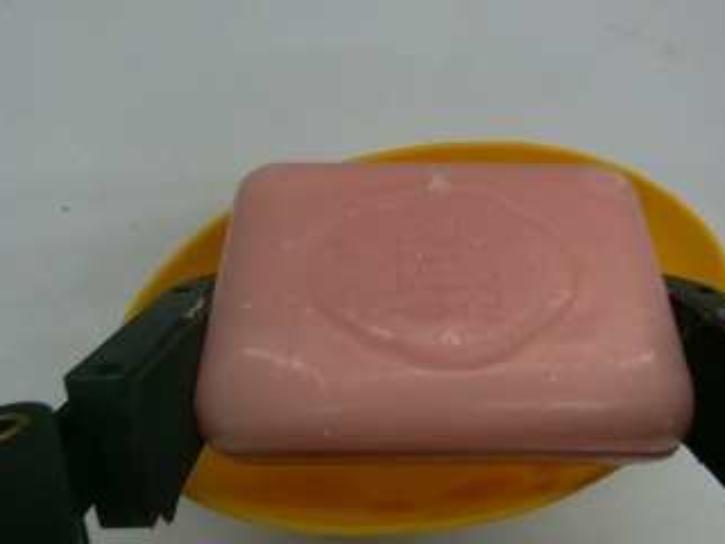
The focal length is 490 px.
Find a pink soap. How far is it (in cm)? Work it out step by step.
Location: (442, 325)
Opposite edges: (212, 310), (672, 313)
Apparent size = √((672 − 212)² + (313 − 310)²) = 460 px
Actual size ≈ 7.3 cm
Depth = focal length × actual size ÷ apparent size = 490 × 7.3 ÷ 460 = 7.8 cm
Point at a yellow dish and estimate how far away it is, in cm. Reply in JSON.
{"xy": [359, 513], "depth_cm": 9.0}
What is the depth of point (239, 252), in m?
0.081
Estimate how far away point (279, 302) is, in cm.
7.6
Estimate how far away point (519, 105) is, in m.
0.188
